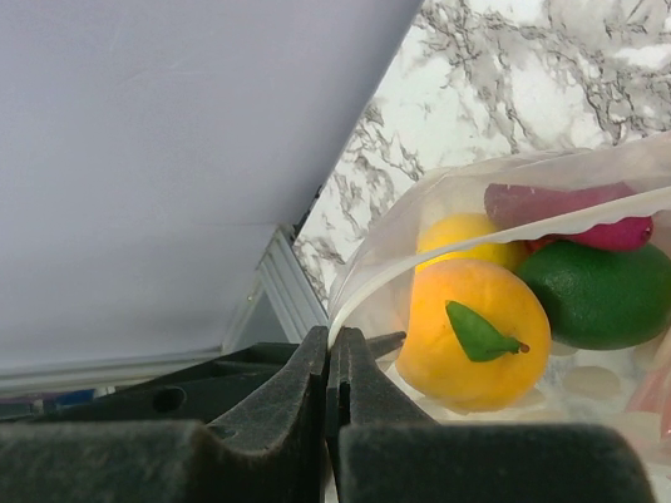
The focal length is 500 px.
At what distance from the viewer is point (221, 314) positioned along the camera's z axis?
0.825m

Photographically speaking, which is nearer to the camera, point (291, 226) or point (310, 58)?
point (310, 58)

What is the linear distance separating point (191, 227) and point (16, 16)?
300 millimetres

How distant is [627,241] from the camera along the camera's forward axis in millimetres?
232

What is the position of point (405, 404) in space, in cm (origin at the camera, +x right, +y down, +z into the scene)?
(1.2, 2.7, 8.4)

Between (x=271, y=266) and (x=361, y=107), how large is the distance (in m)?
0.272

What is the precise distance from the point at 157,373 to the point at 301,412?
79.8cm

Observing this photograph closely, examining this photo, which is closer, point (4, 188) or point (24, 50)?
point (24, 50)

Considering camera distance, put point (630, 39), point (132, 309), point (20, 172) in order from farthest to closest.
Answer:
point (132, 309) > point (20, 172) > point (630, 39)

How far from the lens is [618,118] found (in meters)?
0.356

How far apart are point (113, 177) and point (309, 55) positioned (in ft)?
0.845

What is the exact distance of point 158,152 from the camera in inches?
22.35

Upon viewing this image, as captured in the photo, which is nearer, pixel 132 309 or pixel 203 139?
pixel 203 139

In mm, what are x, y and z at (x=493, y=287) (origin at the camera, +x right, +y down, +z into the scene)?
(74, 17, 227)

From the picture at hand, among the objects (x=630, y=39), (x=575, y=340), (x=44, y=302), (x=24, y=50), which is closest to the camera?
(x=575, y=340)

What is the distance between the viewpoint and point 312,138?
0.642 meters

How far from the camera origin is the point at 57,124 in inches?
19.64

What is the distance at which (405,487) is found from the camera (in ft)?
0.101

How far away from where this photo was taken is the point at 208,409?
158 millimetres

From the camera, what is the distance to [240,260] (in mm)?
751

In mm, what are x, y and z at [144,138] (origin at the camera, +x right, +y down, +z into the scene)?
(-207, -122, 548)

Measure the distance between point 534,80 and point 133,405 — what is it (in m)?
0.397
